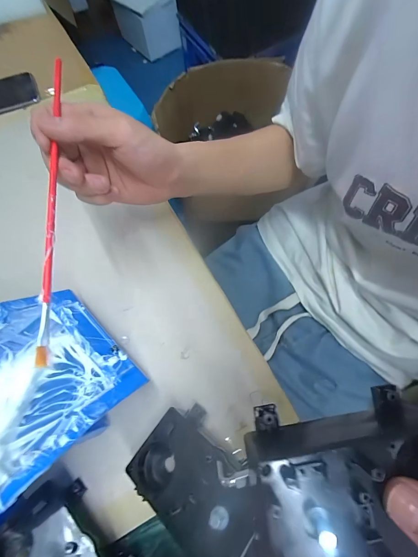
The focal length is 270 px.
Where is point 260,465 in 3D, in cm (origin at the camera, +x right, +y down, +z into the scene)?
(2.4, 8.5, 12.5)

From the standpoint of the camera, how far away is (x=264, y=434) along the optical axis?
0.148 metres

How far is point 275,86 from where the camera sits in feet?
3.038

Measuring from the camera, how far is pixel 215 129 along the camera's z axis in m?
1.032

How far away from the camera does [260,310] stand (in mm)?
468

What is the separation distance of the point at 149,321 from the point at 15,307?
11.8 cm

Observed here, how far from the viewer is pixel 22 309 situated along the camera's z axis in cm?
23.0

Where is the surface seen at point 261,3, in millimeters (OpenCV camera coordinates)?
(175, -916, 908)

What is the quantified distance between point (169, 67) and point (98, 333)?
212.9 centimetres

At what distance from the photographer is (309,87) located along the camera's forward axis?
0.836ft

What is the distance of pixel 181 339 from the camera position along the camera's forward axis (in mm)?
284

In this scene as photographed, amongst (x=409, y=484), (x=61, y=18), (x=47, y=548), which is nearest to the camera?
(x=409, y=484)

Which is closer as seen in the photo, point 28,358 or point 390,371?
point 28,358

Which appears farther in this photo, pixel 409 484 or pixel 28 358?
pixel 28 358

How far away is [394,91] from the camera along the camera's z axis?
18.7 cm

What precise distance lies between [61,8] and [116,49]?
37.6 centimetres

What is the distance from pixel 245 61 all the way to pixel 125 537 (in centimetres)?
113.8

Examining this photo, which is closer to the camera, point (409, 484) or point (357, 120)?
point (409, 484)

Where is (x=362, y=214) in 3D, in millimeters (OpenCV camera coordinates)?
(150, -62, 266)

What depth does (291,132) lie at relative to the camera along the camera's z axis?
0.343 metres

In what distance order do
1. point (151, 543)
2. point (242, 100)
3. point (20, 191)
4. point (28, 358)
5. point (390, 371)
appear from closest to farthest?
point (151, 543) → point (28, 358) → point (390, 371) → point (20, 191) → point (242, 100)

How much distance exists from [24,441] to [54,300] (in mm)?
131

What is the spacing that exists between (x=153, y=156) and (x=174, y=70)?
6.742 ft
